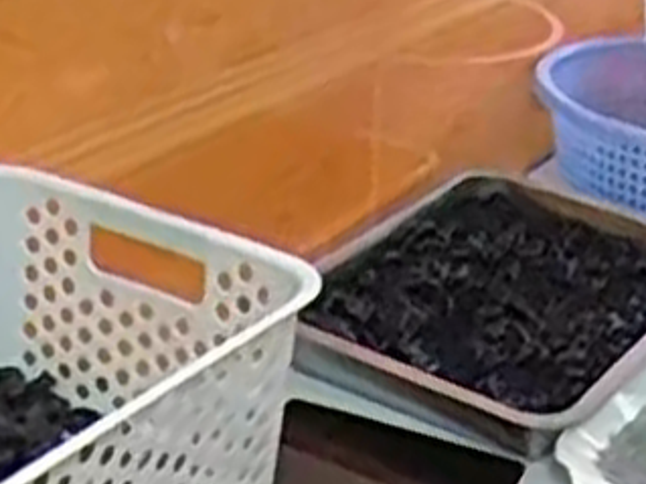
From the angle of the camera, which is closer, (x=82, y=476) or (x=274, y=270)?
(x=82, y=476)

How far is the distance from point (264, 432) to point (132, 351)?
0.105 meters

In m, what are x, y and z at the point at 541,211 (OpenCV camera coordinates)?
(0.175, -0.024, 1.176)

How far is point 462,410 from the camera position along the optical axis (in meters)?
0.905

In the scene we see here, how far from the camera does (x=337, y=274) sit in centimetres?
105.7

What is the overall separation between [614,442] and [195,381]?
15.25 inches

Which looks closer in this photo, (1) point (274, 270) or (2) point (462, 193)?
(1) point (274, 270)

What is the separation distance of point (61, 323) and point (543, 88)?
25.00 inches

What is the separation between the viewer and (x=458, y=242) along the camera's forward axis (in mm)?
1120

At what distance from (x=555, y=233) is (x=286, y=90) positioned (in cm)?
26.4

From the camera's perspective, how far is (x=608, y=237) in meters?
1.136

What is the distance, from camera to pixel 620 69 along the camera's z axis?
4.389 ft

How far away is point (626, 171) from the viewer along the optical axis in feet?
3.901

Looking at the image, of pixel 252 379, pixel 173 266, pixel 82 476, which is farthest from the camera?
pixel 173 266

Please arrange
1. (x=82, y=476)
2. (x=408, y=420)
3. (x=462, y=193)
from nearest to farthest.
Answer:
1. (x=82, y=476)
2. (x=408, y=420)
3. (x=462, y=193)

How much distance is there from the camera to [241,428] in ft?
2.028

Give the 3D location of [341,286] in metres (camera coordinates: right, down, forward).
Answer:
(0.013, 0.032, 1.051)

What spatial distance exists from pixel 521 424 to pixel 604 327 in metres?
0.149

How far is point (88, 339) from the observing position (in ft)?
2.406

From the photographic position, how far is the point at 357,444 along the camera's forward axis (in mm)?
906

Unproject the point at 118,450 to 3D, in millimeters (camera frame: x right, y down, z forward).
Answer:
(-75, 78, 559)

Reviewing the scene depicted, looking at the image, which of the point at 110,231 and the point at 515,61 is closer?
the point at 110,231

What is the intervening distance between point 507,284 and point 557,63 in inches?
10.36
